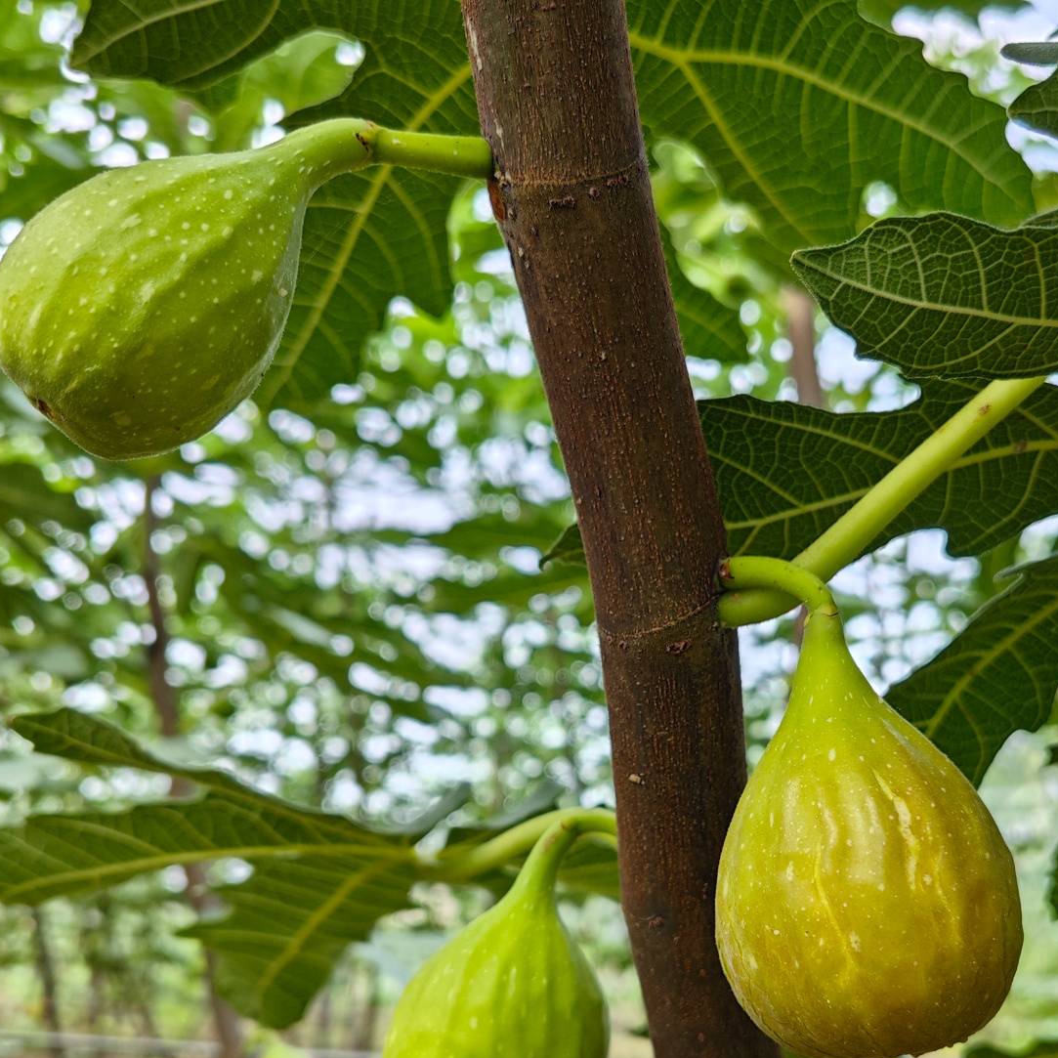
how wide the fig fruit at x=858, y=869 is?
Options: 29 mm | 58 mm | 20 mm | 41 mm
41 mm
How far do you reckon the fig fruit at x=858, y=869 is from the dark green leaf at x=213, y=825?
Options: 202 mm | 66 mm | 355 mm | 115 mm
202 mm
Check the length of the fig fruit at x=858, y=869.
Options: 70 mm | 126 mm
70 mm
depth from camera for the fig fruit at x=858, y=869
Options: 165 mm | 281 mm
281 mm
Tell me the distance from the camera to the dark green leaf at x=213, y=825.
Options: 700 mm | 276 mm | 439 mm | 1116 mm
439 mm
